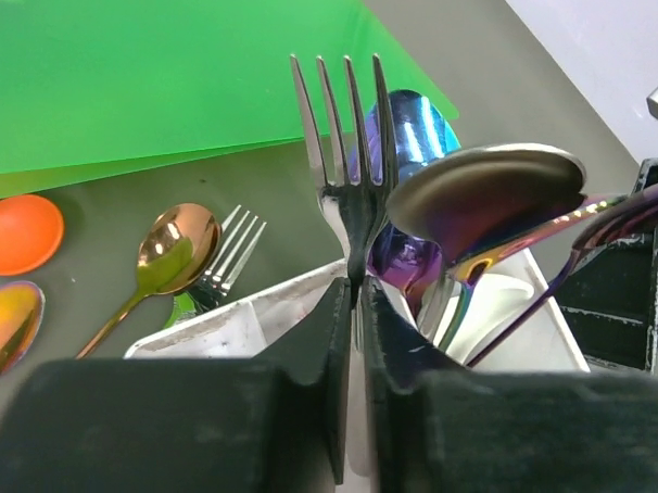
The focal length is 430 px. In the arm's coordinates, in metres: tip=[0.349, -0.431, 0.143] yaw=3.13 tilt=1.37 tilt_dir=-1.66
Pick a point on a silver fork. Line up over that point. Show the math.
Silver fork: at (353, 205)
Spot straight below the gripper: (355, 287)
Error right in the picture ≈ -0.010 m
Error up in the picture ≈ 0.018 m
Picture right, in the arm's axes = (cos(yaw), sin(yaw)) = (cos(3.13), sin(3.13)) = (-1.000, 0.012)
Picture up, in the arm's axes = (-sin(yaw), cos(yaw)) = (-0.012, -1.000)
Move = error right × picture right + error up × picture up = -0.010 × (-1.000, 0.012) + 0.018 × (-0.012, -1.000) = (0.010, -0.018) m
Target = tip + move = (0.349, -0.431) + (0.010, -0.018) = (0.359, -0.449) m
Length of the move = √(0.010² + (-0.018)²) = 0.021 m
Lined up before moving (within 0.02 m)? 0.021 ≥ 0.02, so no
